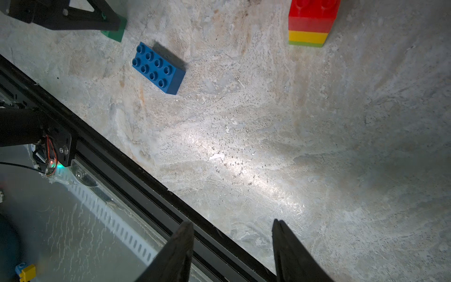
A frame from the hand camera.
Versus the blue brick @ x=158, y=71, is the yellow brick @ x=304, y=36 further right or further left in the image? right
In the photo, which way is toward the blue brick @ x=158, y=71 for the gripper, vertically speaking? up
